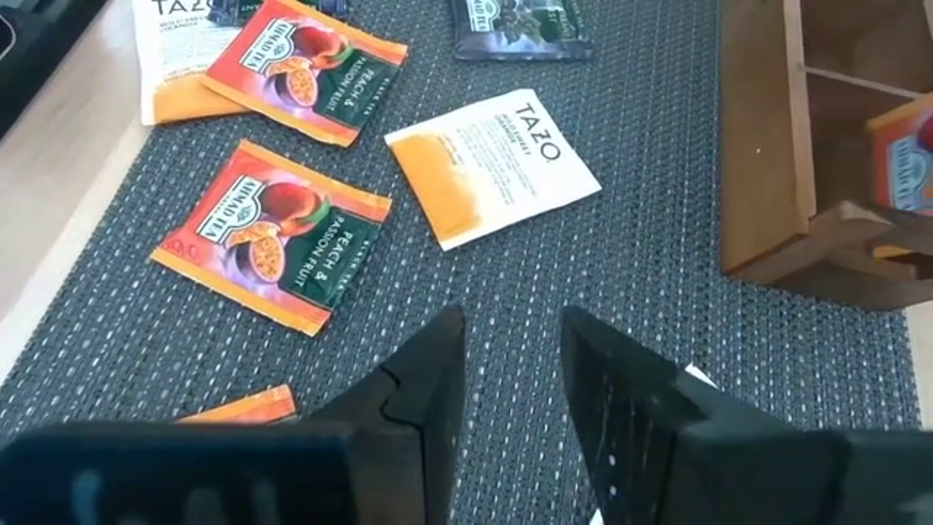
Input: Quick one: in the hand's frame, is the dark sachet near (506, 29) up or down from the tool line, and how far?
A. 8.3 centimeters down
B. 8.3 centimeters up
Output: B
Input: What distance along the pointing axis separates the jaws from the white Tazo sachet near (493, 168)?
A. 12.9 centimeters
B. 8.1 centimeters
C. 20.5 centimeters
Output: A
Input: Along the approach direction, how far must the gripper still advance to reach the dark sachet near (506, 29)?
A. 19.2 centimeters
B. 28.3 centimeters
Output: A
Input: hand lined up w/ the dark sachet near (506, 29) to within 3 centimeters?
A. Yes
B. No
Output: B
